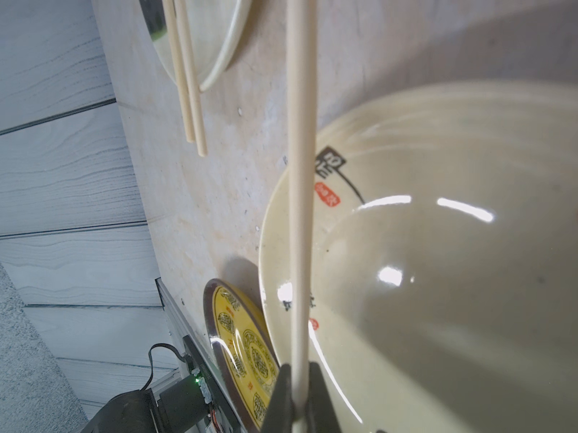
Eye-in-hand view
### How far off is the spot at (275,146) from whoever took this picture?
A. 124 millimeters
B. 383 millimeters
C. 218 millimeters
A

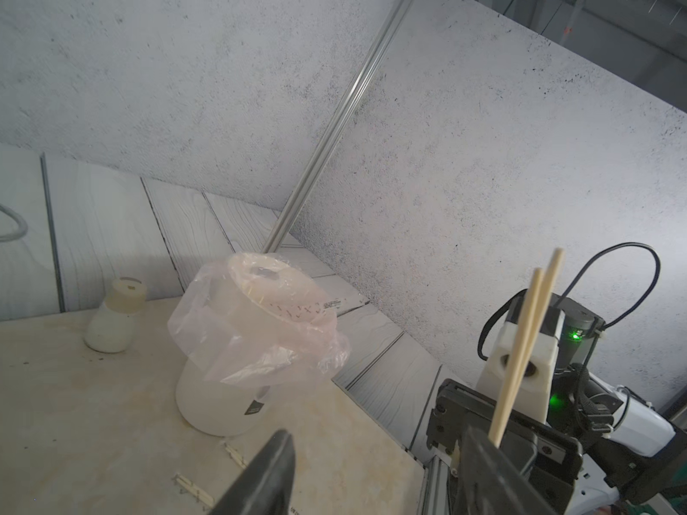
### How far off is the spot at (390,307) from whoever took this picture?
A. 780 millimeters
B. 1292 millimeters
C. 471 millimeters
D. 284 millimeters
A

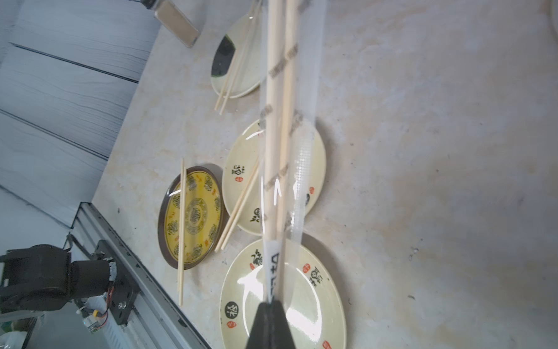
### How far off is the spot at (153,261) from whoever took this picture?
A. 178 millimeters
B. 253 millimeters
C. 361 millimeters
C

